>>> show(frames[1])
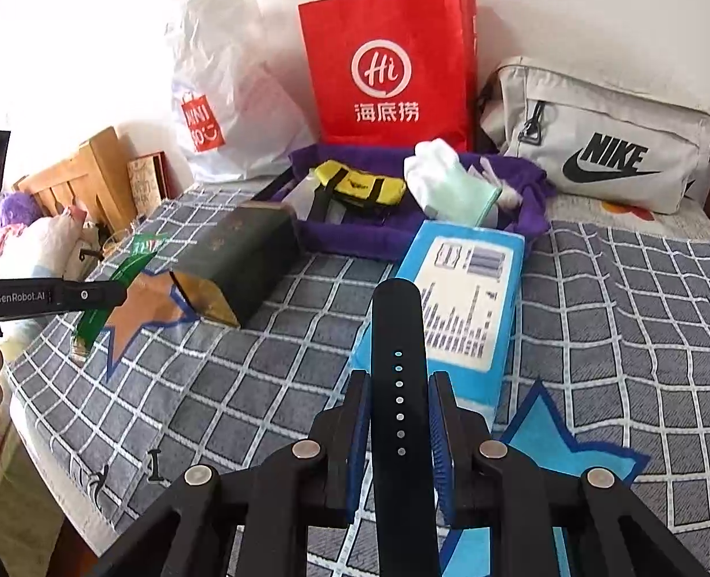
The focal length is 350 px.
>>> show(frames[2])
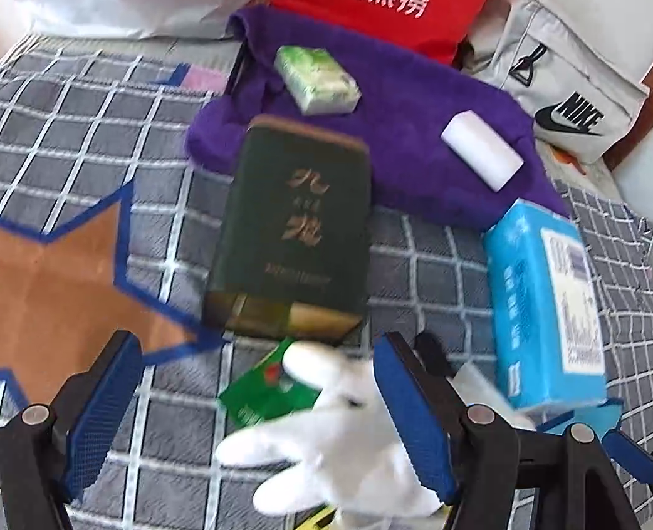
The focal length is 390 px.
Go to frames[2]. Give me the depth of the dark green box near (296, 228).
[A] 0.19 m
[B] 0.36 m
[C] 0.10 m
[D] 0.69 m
A
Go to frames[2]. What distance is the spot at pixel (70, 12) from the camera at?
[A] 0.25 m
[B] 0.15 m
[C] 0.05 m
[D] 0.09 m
A
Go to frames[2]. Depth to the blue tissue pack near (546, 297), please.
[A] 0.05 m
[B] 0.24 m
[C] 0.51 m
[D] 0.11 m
B
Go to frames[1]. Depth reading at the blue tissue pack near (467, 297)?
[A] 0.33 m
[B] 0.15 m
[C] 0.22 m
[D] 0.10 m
C
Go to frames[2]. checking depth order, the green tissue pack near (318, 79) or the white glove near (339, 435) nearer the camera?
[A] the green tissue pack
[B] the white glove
B
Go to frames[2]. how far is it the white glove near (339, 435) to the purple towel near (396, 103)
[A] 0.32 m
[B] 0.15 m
A
